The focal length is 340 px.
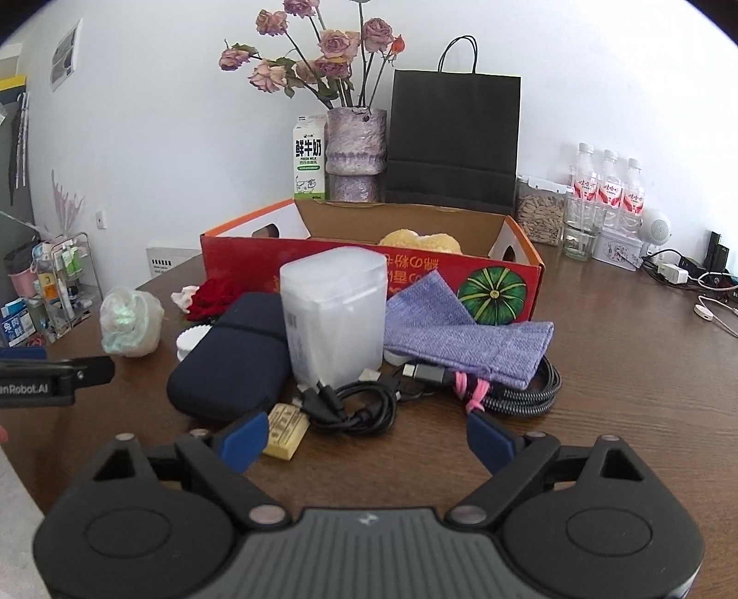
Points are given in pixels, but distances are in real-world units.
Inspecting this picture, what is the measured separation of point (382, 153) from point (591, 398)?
61.6cm

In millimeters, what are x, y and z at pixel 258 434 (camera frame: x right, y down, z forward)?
(-40, 36, 114)

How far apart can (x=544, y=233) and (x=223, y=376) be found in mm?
625

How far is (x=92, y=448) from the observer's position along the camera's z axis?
16.4 cm

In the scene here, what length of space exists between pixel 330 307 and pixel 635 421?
9.24 inches

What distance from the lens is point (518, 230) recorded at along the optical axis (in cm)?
35.6

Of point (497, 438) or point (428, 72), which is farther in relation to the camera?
point (428, 72)

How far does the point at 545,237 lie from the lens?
0.594 metres

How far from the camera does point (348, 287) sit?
0.194 meters

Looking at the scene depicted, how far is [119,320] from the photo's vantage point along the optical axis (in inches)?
8.68

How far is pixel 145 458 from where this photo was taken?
68 millimetres

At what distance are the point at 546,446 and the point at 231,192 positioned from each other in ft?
3.404

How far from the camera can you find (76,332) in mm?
287

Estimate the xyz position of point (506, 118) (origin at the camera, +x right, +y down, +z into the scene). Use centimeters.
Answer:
(24.7, -39.1, 50.0)

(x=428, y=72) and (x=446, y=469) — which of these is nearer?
(x=446, y=469)

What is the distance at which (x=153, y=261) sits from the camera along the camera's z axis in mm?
1144

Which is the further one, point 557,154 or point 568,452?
point 557,154

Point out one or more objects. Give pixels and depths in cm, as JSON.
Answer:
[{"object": "dark navy zip case", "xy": [230, 360], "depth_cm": 20.8}, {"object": "small yellow stamped block", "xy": [286, 431], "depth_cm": 18.2}, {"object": "open red cardboard box", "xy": [413, 269], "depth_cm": 27.7}, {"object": "white-and-green milk carton", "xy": [309, 159], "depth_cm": 68.2}, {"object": "lilac woven pouch", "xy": [461, 341], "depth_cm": 23.4}, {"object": "frosted translucent plastic canister", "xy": [334, 317], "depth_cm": 19.3}]
